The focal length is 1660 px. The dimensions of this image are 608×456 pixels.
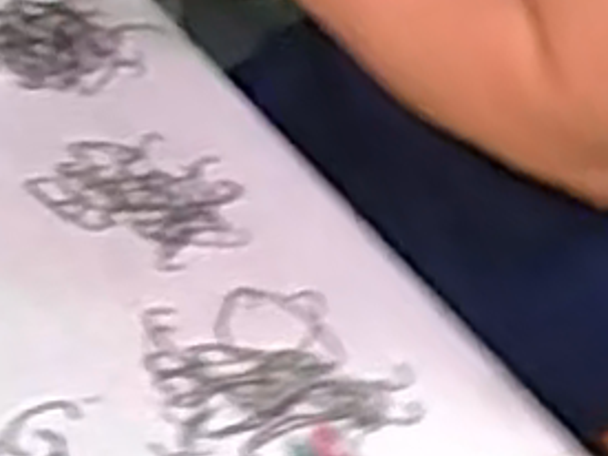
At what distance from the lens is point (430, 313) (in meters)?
0.718

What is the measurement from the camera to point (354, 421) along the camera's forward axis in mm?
667

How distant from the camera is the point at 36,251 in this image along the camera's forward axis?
2.362ft

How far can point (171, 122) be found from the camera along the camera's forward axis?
790mm

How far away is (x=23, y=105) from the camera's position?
79.5 cm

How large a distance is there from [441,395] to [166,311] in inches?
4.74

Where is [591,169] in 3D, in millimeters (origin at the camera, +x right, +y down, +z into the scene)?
(125, -25, 738)

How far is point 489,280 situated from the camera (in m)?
0.842

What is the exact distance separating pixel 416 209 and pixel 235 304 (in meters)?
0.164

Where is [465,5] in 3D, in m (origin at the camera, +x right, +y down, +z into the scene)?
(0.073, -0.101, 0.768)

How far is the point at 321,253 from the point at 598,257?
143 millimetres

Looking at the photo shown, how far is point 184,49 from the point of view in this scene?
829 millimetres

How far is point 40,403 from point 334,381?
12.1 centimetres

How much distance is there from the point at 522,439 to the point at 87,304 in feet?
0.619

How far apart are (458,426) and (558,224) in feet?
0.527

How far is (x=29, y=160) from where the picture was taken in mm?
760

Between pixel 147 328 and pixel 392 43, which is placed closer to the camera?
pixel 147 328

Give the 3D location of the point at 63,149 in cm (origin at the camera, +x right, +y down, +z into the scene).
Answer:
(-11.2, -3.7, 76.6)

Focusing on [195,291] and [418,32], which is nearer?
[195,291]

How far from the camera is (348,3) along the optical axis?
2.591 ft
